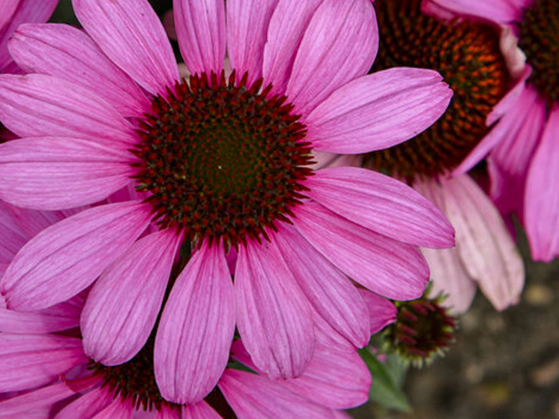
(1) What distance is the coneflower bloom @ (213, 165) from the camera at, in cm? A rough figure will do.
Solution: 26 cm.
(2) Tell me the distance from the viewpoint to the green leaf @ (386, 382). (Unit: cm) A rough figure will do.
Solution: 31 cm.
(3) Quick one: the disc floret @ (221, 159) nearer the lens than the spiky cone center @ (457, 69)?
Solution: Yes.
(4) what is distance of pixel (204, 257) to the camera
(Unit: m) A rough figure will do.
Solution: 0.26 m.
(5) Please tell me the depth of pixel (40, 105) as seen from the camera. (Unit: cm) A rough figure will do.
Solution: 25 cm.
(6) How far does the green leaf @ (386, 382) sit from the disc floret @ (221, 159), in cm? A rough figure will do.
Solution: 8 cm.
